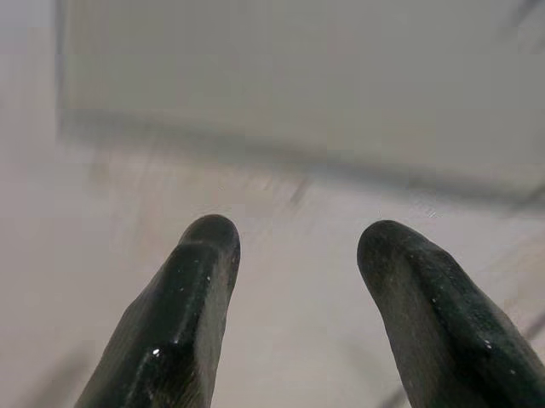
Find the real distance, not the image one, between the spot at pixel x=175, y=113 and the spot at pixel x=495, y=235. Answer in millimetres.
Approximately 183 mm
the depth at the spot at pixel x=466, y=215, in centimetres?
Approximately 18.2 cm
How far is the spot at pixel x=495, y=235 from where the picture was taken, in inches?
Approximately 7.7 in
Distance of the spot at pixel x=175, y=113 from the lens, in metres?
Approximately 0.125 m
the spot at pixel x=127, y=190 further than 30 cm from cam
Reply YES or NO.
NO
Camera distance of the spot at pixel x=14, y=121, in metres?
Approximately 0.116 m
